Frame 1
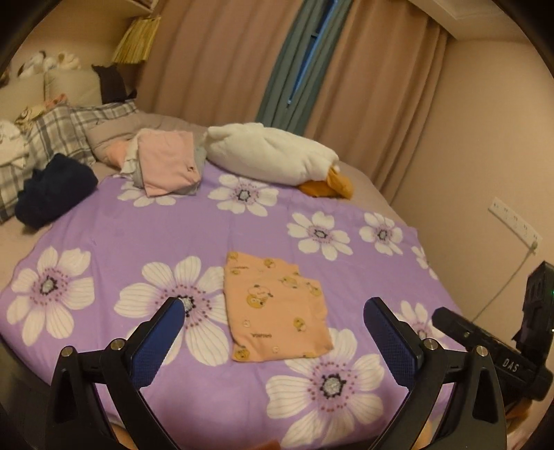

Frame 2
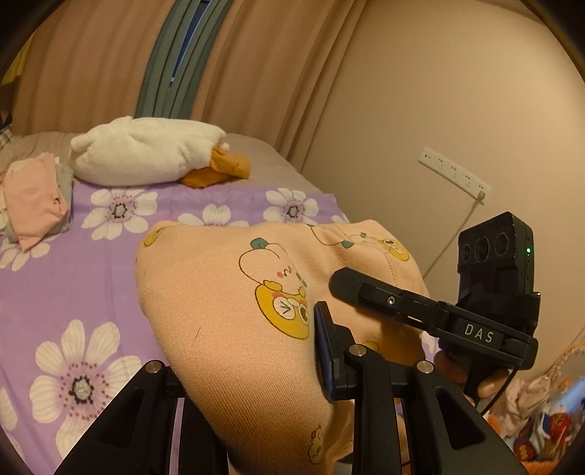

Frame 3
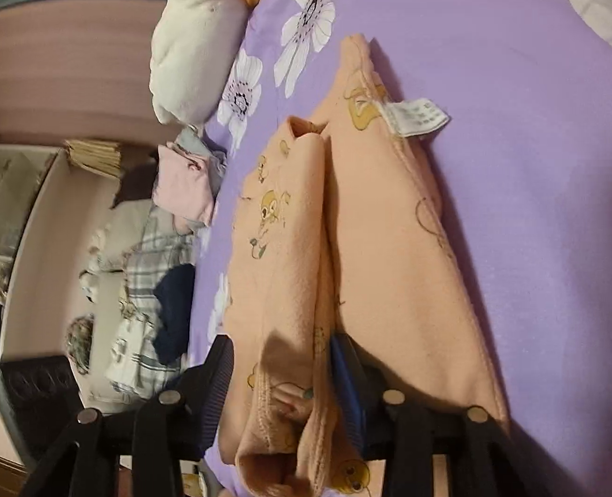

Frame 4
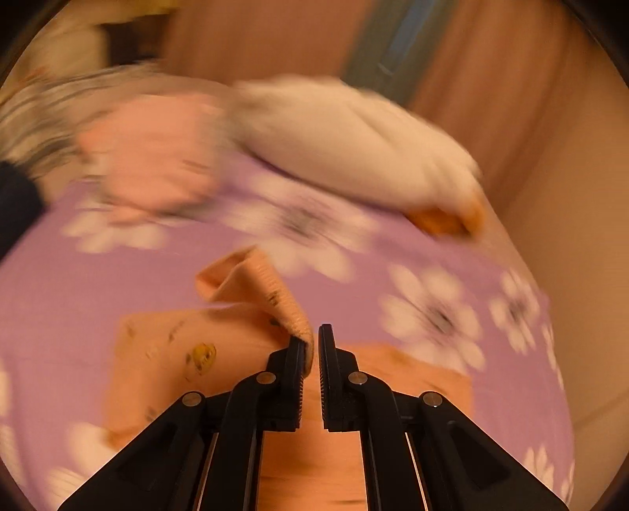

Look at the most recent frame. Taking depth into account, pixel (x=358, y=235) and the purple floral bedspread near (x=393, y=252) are 0.076 m apart.
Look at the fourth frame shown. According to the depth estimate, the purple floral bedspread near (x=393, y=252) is 0.441 m from the camera.
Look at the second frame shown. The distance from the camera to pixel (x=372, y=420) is 0.045 m.
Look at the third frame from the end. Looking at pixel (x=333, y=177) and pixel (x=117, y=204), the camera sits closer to pixel (x=117, y=204).
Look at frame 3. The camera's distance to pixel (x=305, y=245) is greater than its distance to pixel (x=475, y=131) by 0.049 m.
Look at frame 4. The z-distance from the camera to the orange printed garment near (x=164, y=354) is 0.207 m.
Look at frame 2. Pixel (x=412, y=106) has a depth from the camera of 0.921 m.
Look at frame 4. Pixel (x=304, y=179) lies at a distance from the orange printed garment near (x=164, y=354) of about 0.374 m.
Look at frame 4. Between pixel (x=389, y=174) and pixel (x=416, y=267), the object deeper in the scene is pixel (x=416, y=267).
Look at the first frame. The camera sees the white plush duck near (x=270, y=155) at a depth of 0.719 m.
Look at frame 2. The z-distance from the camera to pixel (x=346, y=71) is 1.235 m.
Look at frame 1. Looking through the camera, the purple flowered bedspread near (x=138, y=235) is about 0.439 m away.
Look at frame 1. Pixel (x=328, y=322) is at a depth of 0.409 m.
